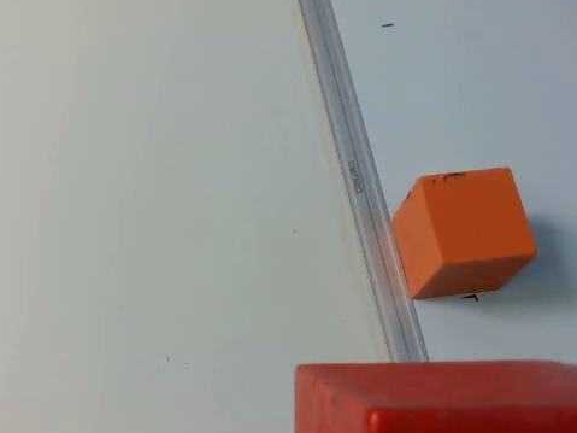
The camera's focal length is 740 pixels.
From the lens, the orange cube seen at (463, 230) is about 37.4 centimeters away.
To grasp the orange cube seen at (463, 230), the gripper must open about 6.8 centimeters.
